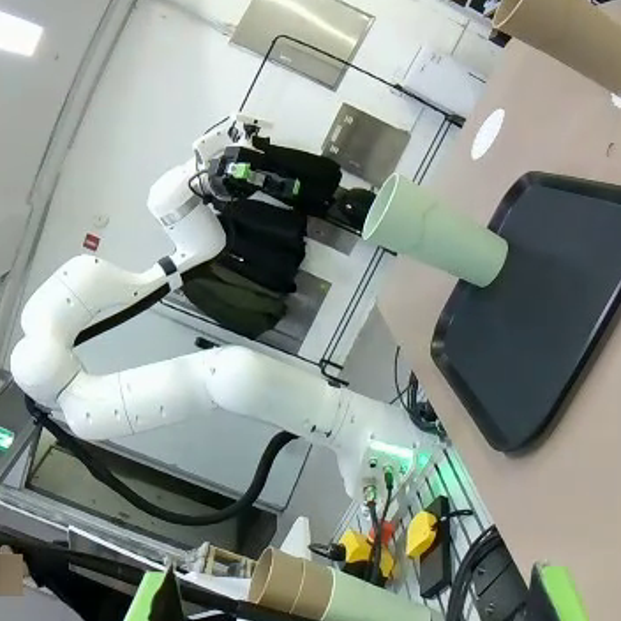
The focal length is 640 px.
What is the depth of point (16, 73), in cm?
280.9
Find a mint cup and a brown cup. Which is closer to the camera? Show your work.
Mint cup: pixel (411, 223), depth ≈ 68.1 cm
Brown cup: pixel (544, 13), depth ≈ 50.5 cm
Compare the depths: 50.5 < 68.1
Closer to the camera: brown cup
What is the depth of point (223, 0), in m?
3.668
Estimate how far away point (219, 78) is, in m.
3.877
